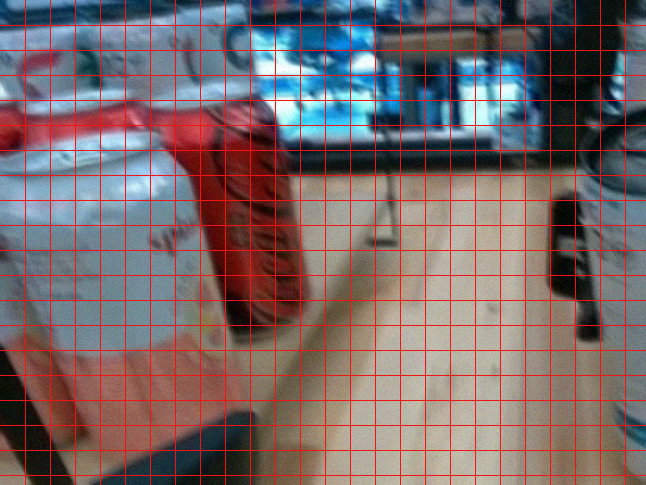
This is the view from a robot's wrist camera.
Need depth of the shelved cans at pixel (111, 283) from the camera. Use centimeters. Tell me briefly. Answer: Looks like 22.3 centimetres.
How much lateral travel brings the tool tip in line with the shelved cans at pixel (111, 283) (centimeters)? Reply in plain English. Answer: 12.0 centimetres left to line up with the shelved cans at pixel (111, 283).
